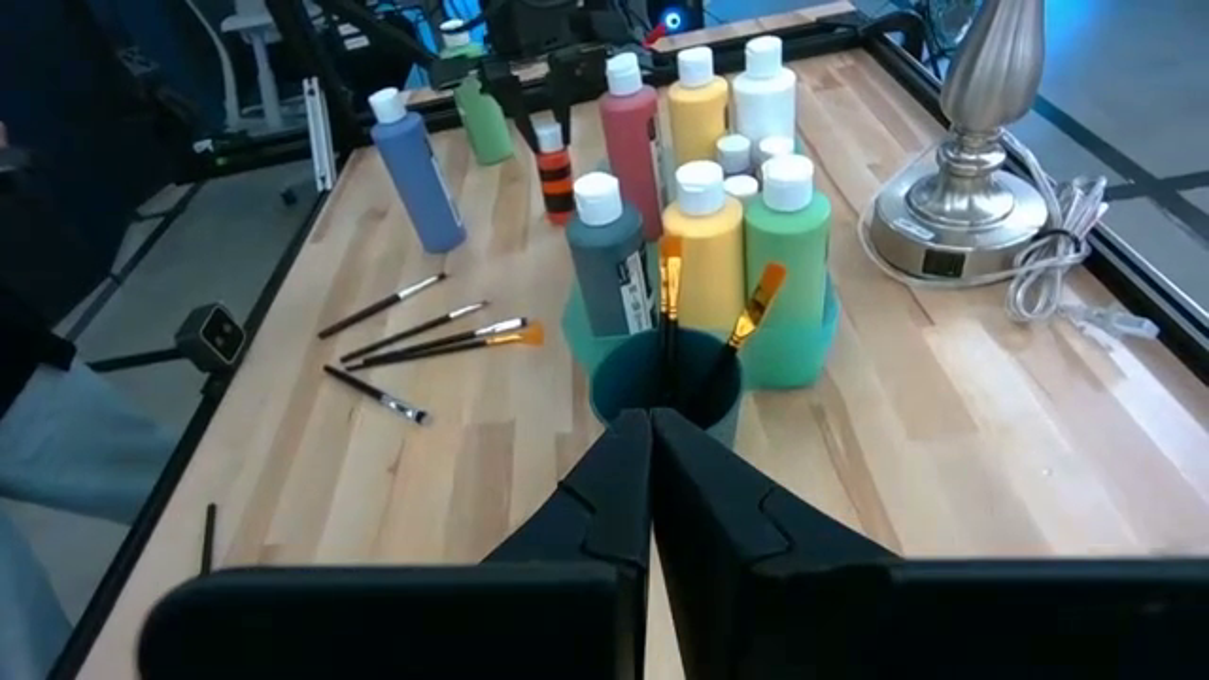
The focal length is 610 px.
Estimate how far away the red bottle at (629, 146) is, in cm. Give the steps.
True span ≈ 4.4 cm
Edge pixels: (607, 147), (657, 145)
Span in pixels = √((657 − 607)² + (147 − 145)²) = 50 px
Depth = focal length × true span ÷ span in pixels = 610 × 4.4 ÷ 50 = 53.7 cm
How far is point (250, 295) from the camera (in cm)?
223.9
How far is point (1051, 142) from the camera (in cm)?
199.3
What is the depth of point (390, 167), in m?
0.582
